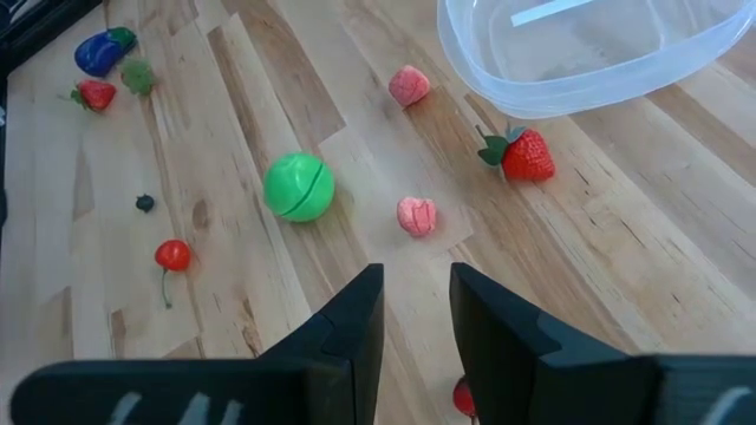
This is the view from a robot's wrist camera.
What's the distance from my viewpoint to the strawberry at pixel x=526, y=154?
About 23.4 cm

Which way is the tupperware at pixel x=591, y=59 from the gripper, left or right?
Right

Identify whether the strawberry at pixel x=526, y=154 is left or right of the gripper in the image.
Right

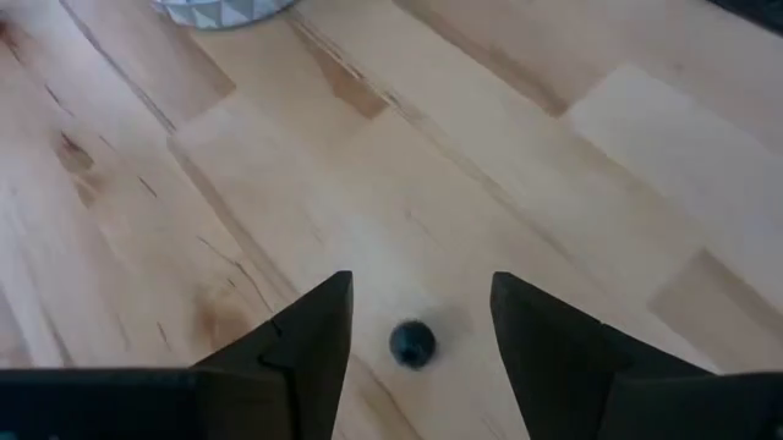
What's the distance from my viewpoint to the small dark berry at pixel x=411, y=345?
About 12.3 cm

